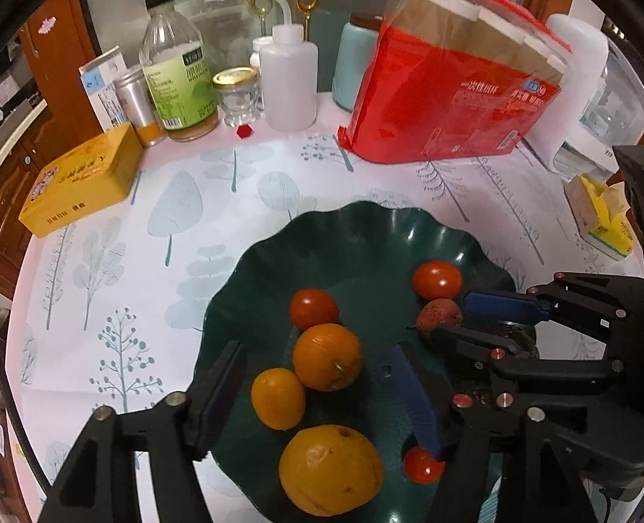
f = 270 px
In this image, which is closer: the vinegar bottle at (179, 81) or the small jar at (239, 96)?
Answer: vinegar bottle
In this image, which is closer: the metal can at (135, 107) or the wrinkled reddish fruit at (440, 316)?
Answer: wrinkled reddish fruit
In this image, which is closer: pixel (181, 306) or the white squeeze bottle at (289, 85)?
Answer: pixel (181, 306)
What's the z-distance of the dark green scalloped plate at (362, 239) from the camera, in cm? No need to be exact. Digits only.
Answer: 20
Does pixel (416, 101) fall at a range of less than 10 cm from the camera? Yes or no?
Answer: No
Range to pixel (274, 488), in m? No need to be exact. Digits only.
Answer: 0.11
